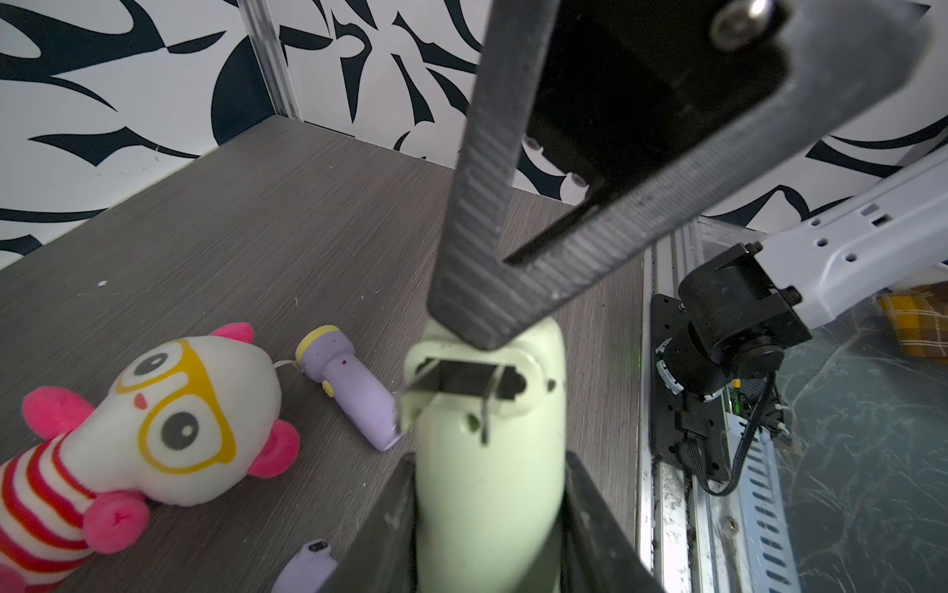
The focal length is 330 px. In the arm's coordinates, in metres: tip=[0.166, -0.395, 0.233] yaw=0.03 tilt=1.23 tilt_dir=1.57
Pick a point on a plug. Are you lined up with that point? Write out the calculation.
Plug: pixel (484, 414)
Where the gripper would land if it went straight down: (483, 472)
Offset right in the image: about -0.004 m
Offset up in the image: about -0.003 m
Image right, in the arm's axes = (cos(yaw), sin(yaw)) = (cos(0.03), sin(0.03)) = (1.000, 0.030)
Image up, in the arm's axes = (-sin(yaw), cos(yaw)) = (-0.030, 1.000)
Move = offset right * image right + offset up * image up = -0.004 * (1.000, 0.030) + (-0.003) * (-0.030, 1.000) = (-0.004, -0.003) m
Target = tip + move = (0.166, -0.395) + (-0.004, -0.003) = (0.162, -0.398) m
Distance to move = sqrt((-0.004)^2 + (-0.003)^2) = 0.005 m
Lined up (within 0.02 m)? 0.005 < 0.02, so yes
